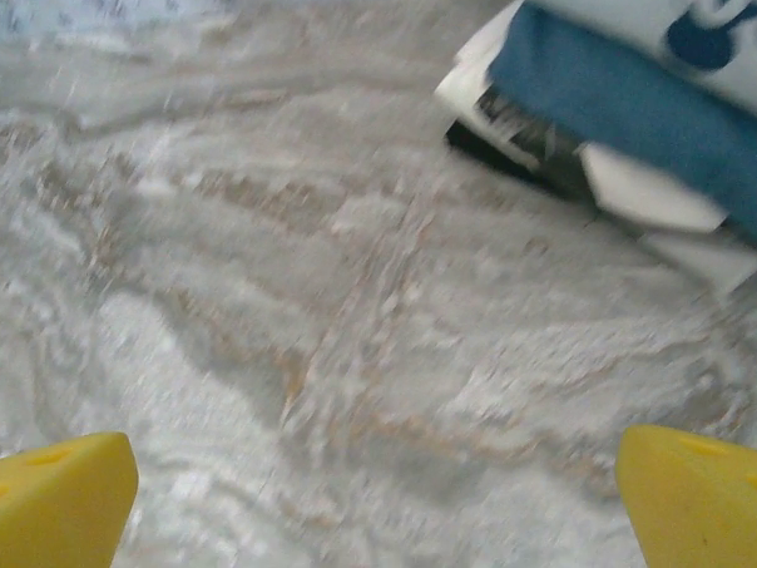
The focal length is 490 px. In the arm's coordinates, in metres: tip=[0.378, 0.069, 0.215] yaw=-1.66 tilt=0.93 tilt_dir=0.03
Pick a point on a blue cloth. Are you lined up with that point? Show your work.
Blue cloth: at (574, 78)
Spot straight below the gripper: (436, 495)
Offset right in the image ≈ 0.094 m
Offset up in the image ≈ 0.194 m
Image right, in the arm's axes = (cos(yaw), sin(yaw)) = (cos(-1.66), sin(-1.66)) = (-0.089, -0.996)
Image up, in the arm's axes = (-sin(yaw), cos(yaw)) = (0.996, -0.089)
Move = offset right · image right + offset up · image up = 0.094 · (-0.089, -0.996) + 0.194 · (0.996, -0.089) = (0.185, -0.111) m
Target = tip + move = (0.378, 0.069) + (0.185, -0.111) = (0.563, -0.042) m
Length of the move = √(0.185² + (-0.111)²) = 0.216 m
Lined up (within 0.02 m)? 0.216 ≥ 0.02, so no
